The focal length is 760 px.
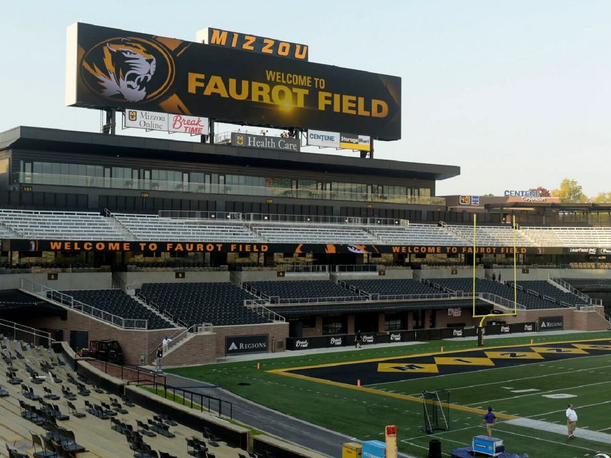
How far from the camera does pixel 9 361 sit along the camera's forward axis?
92.6 feet

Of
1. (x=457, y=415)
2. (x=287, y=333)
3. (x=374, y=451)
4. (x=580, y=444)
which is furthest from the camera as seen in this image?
(x=287, y=333)

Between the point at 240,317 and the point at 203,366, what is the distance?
22.3 ft

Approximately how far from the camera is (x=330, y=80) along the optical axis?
6430cm

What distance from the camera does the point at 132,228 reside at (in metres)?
54.3

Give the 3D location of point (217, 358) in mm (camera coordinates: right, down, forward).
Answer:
(-5241, 7759, 45519)

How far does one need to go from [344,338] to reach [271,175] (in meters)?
18.3

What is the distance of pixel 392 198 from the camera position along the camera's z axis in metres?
71.7

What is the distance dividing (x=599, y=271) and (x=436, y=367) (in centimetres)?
3924

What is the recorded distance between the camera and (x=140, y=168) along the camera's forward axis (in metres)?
58.7

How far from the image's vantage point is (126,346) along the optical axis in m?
43.1

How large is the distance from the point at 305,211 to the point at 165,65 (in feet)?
58.0

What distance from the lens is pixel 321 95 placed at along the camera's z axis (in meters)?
63.8

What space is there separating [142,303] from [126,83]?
1674cm

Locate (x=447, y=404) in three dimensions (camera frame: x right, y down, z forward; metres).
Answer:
(5.52, 6.82, 29.37)

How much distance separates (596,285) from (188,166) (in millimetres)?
41192

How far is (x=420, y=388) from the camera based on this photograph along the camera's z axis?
3648 centimetres

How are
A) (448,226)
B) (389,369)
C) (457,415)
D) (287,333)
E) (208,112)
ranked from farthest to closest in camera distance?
(448,226) > (208,112) > (287,333) > (389,369) > (457,415)

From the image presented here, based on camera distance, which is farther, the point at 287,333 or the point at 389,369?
the point at 287,333

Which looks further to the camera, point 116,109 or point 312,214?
point 312,214

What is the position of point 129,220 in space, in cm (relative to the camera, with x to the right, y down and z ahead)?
(-1286, -63, 5559)

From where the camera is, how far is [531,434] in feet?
89.5

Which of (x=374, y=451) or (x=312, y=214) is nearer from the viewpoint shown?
(x=374, y=451)
